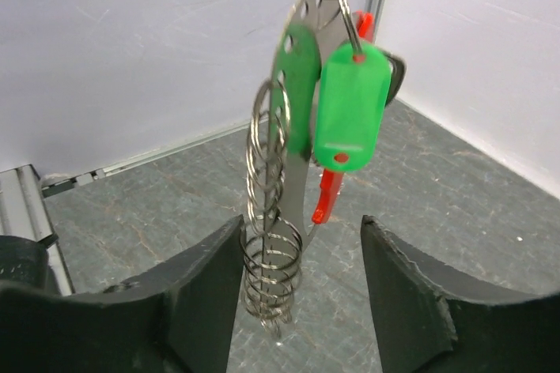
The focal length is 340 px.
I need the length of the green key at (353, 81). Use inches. 1.5 inches.
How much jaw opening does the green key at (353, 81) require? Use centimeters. 2.0 centimeters.
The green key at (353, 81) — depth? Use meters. 0.100 meters.
